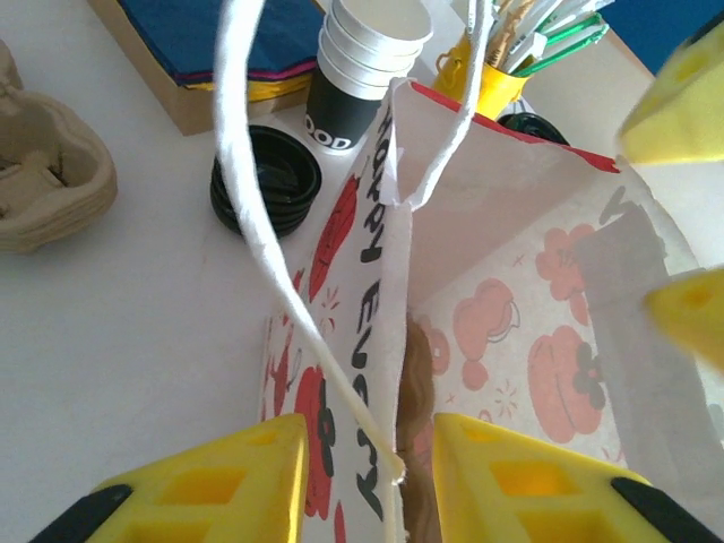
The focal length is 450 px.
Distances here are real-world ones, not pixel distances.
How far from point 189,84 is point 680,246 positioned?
0.37m

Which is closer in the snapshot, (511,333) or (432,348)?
(511,333)

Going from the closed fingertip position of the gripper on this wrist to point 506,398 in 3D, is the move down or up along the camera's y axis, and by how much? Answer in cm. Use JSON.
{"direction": "down", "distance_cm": 4.1}

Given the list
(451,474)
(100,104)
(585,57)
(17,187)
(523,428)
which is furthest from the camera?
(585,57)

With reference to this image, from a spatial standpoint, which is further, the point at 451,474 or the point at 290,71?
the point at 290,71

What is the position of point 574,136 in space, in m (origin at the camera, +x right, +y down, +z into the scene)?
(0.338, -0.215, 0.707)

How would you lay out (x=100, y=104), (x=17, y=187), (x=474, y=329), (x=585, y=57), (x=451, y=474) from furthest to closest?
(x=585, y=57) > (x=100, y=104) > (x=17, y=187) > (x=474, y=329) > (x=451, y=474)

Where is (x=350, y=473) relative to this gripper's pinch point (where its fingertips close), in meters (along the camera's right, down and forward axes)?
(-0.005, 0.015, 0.017)

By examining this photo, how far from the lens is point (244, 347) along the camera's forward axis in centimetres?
35.8

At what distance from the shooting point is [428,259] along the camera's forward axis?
11.86 inches

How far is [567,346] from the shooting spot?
23.0cm

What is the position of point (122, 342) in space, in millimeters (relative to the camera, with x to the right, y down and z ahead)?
(-177, 53, 327)

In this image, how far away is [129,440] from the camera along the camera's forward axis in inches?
11.82

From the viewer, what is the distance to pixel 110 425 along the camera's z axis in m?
0.30

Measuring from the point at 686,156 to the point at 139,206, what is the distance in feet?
1.25

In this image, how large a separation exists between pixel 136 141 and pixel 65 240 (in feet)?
0.38

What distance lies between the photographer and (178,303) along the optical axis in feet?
1.16

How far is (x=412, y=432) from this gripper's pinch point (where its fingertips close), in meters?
0.24

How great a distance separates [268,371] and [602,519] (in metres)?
0.30

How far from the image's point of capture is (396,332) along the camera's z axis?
0.11 metres

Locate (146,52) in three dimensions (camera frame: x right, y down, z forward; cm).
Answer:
(-19.2, -19.4, 39.1)

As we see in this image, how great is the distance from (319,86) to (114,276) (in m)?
0.25

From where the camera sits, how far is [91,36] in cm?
44.1

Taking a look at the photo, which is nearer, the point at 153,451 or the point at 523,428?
the point at 523,428

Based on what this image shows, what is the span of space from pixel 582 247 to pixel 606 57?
56.3 centimetres

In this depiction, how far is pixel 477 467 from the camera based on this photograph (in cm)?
6.8

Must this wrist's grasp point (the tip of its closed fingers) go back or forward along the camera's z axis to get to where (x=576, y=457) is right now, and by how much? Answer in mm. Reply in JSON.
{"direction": "back", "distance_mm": 23}
